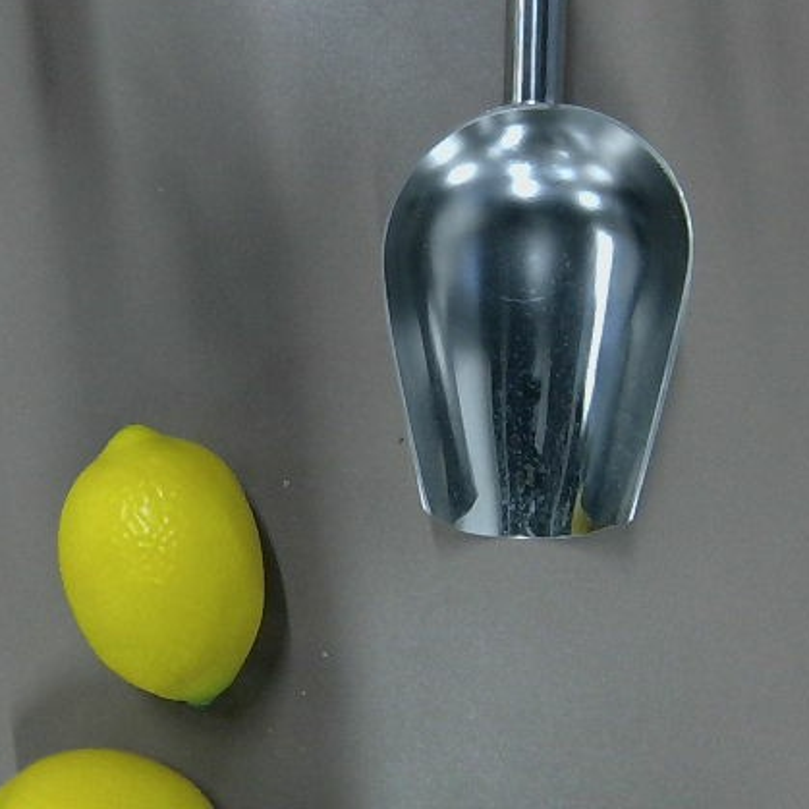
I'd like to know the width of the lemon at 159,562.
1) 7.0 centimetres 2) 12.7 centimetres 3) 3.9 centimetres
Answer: 1) 7.0 centimetres
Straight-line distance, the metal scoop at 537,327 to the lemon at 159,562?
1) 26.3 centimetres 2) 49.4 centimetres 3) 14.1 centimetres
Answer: 3) 14.1 centimetres
